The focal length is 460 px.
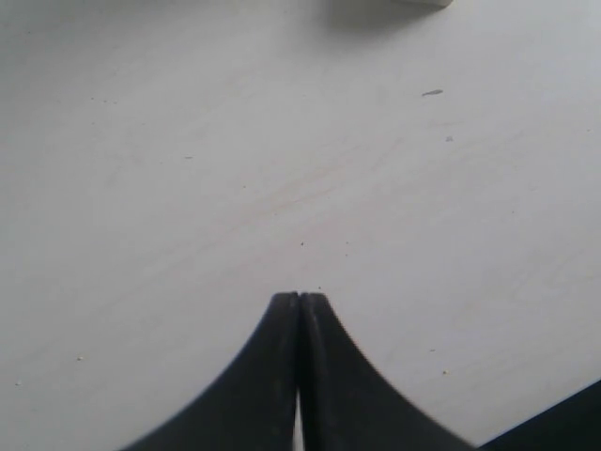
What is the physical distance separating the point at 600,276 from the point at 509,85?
0.453 feet

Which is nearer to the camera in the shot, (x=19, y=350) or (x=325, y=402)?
(x=325, y=402)

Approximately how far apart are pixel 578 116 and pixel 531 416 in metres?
0.197

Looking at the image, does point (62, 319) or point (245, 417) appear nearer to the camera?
point (245, 417)

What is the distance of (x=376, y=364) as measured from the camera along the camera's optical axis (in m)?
0.299

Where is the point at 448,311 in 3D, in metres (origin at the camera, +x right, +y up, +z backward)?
(0.097, -0.069, -0.301)

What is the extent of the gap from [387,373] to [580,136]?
7.84 inches

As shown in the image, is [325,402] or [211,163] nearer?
[325,402]

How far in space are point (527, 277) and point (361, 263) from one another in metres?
0.108

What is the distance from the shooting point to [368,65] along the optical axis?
30.2cm

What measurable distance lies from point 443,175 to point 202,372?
20.0 centimetres

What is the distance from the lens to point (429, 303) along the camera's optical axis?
0.301m

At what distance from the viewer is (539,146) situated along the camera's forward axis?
305 millimetres

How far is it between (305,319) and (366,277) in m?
0.206

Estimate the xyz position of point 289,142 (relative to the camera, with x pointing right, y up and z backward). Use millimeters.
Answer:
(-6, 40, -300)

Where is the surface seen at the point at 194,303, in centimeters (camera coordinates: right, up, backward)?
(-6.7, -6.4, -29.6)

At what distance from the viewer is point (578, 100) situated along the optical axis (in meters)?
0.306

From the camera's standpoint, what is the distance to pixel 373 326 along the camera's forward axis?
0.299 m

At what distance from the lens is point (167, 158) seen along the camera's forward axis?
29.7 cm

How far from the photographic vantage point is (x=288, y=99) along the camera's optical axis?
30.0 cm

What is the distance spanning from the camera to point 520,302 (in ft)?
0.992
